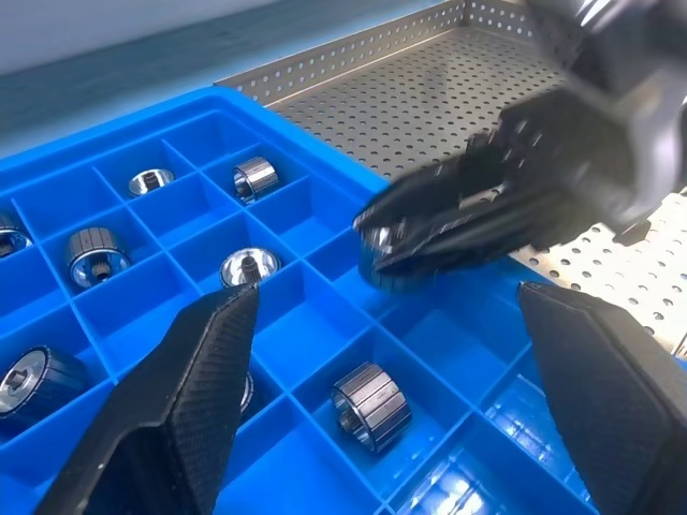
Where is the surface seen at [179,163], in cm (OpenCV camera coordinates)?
(-11.8, -7.0, 30.0)

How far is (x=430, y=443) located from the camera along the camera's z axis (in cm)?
18.4

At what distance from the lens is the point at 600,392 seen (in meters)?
0.07

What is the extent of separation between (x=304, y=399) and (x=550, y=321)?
0.402ft

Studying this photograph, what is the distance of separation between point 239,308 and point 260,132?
0.770 ft

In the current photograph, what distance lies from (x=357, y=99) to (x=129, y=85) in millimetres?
258

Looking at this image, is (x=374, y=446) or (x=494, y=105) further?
(x=494, y=105)

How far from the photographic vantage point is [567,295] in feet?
0.29

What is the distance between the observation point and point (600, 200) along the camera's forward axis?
0.521ft

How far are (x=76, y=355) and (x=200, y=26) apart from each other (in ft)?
1.72

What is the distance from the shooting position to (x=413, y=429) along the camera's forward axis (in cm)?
18.8

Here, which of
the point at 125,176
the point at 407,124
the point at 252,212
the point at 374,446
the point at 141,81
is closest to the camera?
the point at 374,446

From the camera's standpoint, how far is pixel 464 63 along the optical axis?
0.50 m

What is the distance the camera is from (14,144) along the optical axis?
38.7cm

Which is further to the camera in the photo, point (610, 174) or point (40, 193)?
point (40, 193)

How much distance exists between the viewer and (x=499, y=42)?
1.764ft

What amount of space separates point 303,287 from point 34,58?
0.48 meters

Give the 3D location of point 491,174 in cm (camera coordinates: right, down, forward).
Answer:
(6.8, -4.0, 19.4)

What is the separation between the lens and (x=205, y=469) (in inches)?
2.72

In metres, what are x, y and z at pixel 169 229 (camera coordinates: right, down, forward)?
(-0.117, -0.021, 0.280)

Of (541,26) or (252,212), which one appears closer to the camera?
(541,26)

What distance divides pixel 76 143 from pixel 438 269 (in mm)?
249

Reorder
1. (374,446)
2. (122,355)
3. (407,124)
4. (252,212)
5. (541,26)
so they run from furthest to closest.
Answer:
(407,124) → (252,212) → (122,355) → (374,446) → (541,26)
